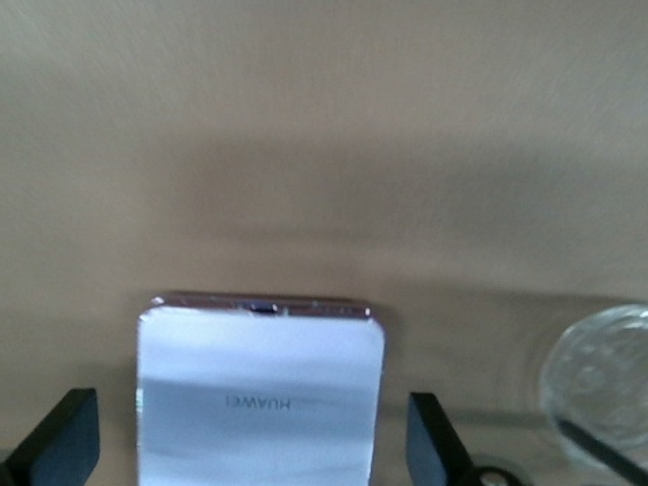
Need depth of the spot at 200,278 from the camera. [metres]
0.164 metres
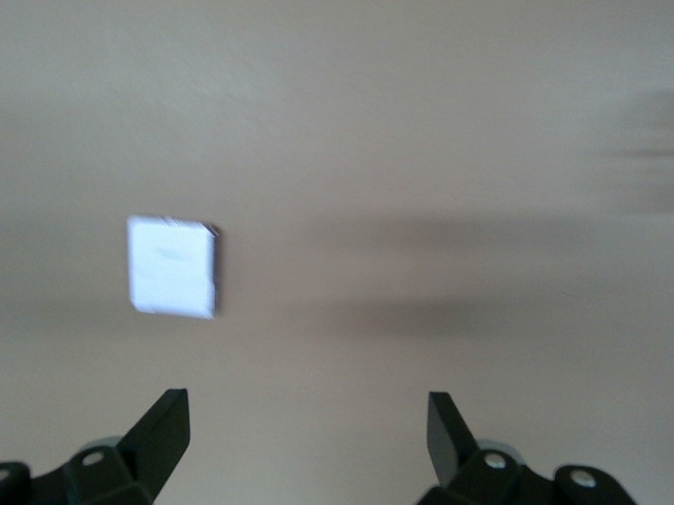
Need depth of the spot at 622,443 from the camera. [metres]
0.415 metres
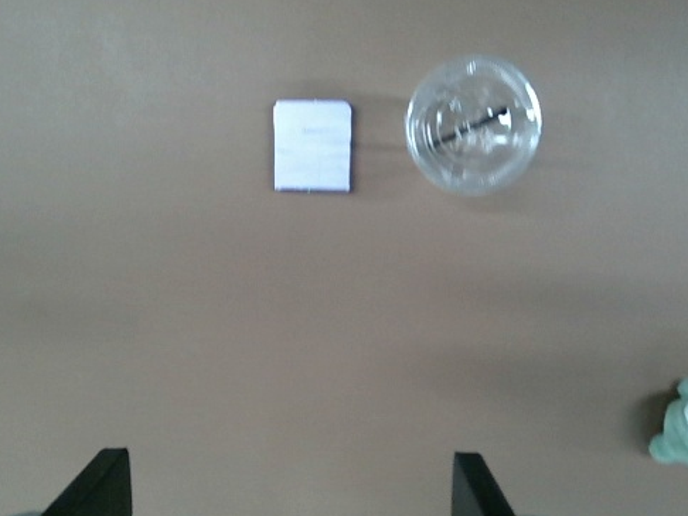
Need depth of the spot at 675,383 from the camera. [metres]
0.583 metres
